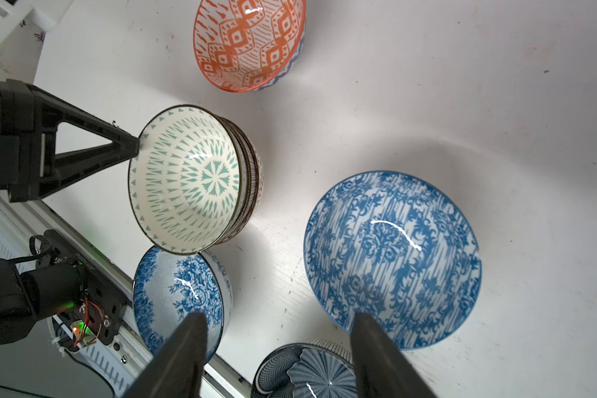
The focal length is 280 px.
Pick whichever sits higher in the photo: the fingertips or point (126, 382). The fingertips
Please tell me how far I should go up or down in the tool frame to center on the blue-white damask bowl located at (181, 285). 16.8 cm down
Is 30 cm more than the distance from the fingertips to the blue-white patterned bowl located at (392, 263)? Yes
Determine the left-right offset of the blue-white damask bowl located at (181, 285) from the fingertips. 10.7 cm to the left
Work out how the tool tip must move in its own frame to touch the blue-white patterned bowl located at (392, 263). 10.1 cm to the right, then 8.4 cm down, then 11.7 cm forward
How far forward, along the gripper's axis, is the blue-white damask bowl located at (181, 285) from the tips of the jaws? About 16.9 cm
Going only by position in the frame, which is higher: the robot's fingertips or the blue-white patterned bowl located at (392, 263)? The blue-white patterned bowl located at (392, 263)
